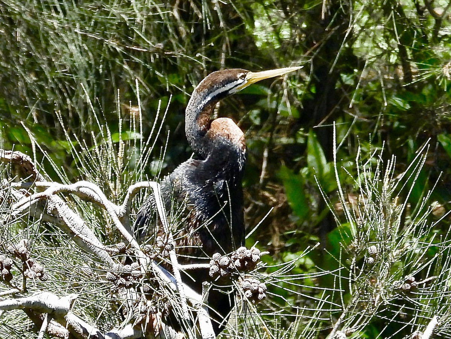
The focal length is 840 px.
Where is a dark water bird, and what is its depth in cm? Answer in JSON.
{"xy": [208, 186], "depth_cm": 127.0}
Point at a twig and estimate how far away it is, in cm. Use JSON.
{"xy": [170, 241], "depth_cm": 97.0}
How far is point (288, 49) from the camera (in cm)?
154.8
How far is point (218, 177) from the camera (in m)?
1.29
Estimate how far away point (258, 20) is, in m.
1.55
